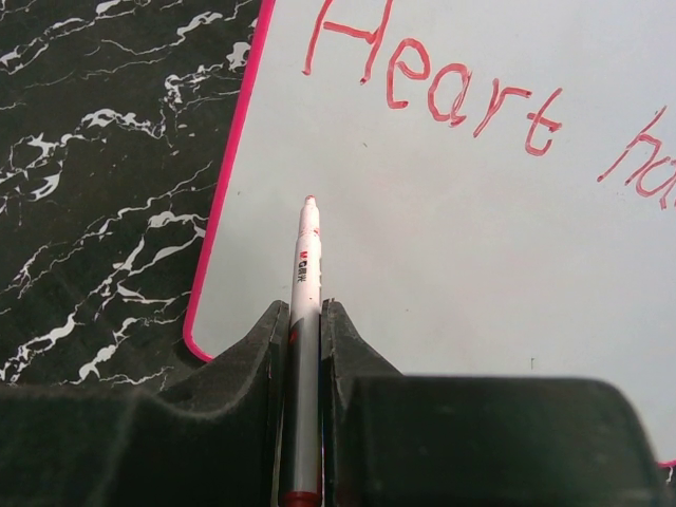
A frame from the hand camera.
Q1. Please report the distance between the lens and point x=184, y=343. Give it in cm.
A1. ~34 cm

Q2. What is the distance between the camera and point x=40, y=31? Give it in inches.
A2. ~15 in

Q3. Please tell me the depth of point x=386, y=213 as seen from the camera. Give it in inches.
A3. ~10 in

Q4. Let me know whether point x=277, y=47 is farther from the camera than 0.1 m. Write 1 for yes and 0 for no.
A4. 1

